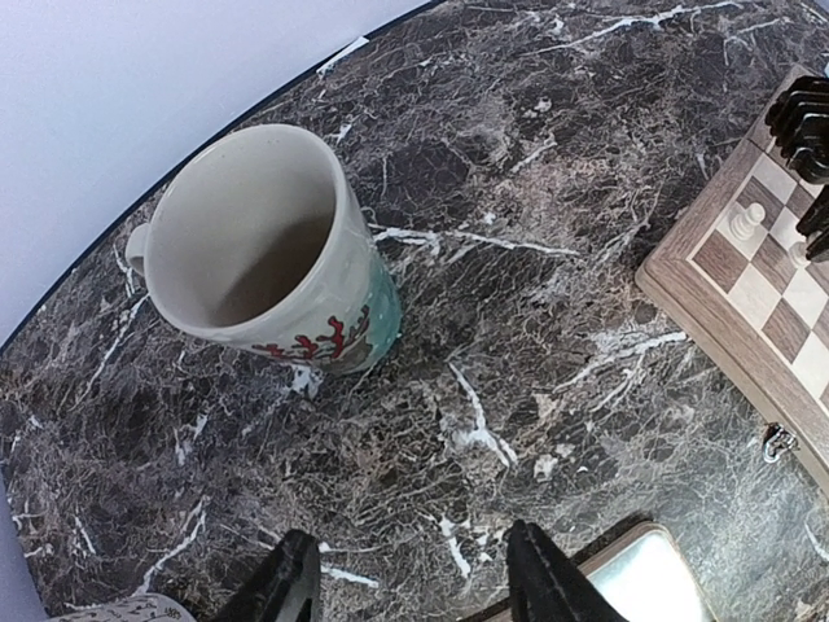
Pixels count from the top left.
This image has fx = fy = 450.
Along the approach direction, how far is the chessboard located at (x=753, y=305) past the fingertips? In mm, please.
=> Approx. 130 millimetres.
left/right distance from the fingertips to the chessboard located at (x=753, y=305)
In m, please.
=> Roughly 0.205 metres to the right.
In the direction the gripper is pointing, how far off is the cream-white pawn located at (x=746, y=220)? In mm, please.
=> 150 millimetres or so.
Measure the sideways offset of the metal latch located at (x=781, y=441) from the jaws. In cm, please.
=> It comes to 22.9 centimetres to the right.
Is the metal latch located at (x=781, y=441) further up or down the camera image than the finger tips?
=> The metal latch located at (x=781, y=441) is further up in the camera image.
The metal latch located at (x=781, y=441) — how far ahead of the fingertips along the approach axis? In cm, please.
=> About 8.6 centimetres.
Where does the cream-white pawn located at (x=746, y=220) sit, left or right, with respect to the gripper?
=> Hmm, right.
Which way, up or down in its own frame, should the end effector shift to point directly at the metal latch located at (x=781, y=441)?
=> In the gripper's frame, pointing straight at the metal latch located at (x=781, y=441) requires the gripper to move down.
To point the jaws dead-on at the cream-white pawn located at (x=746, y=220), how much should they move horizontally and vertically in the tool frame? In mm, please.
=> Go 202 millimetres to the right and 53 millimetres up.
